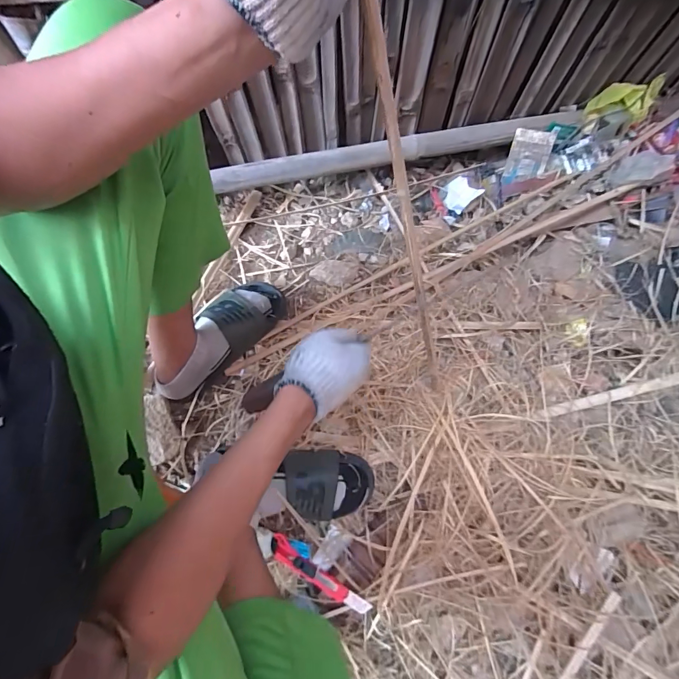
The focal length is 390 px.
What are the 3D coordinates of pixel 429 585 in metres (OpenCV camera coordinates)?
(0.138, 0.383, 0.620)

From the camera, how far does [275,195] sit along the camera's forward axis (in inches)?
32.17

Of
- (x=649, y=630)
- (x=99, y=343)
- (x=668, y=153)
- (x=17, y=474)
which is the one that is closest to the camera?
(x=17, y=474)

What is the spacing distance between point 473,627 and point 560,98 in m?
0.93

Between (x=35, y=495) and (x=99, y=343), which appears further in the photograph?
(x=99, y=343)

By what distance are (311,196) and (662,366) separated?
2.334ft

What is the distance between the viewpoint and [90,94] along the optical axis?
0.857ft

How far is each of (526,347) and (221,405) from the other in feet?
1.83

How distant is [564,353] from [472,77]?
1.666 feet

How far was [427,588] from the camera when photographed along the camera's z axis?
0.62 metres

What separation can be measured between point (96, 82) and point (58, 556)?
0.30 meters

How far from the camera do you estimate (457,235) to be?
74.7 cm

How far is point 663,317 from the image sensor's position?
26.62 inches

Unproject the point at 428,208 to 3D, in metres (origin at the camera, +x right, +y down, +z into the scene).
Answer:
(0.184, -0.276, 0.809)

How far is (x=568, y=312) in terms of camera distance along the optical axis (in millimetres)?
726

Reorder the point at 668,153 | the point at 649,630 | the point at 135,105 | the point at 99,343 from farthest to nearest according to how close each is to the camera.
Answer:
1. the point at 668,153
2. the point at 649,630
3. the point at 99,343
4. the point at 135,105

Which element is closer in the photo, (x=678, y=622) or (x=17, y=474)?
(x=17, y=474)

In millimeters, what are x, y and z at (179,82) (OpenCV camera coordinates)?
(-112, -180, 261)

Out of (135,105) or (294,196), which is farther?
(294,196)

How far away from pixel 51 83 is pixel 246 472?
0.34 m

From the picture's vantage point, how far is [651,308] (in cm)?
67.4

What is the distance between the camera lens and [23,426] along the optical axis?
209mm

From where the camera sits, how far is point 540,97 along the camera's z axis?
2.381ft
